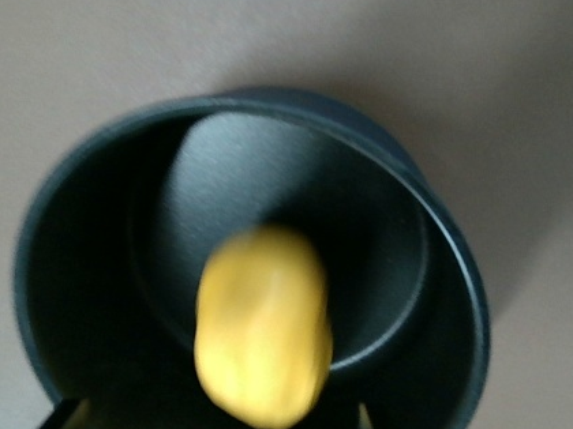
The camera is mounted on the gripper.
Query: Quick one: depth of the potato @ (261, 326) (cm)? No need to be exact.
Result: Approximately 20cm.
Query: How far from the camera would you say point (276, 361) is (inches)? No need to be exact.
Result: Approximately 8in.
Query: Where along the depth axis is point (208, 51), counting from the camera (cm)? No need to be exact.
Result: Approximately 24cm.
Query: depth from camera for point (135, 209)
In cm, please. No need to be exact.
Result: Approximately 25cm.
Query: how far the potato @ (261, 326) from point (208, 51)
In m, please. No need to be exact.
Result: Approximately 0.13m.
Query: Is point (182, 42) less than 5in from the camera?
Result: No.
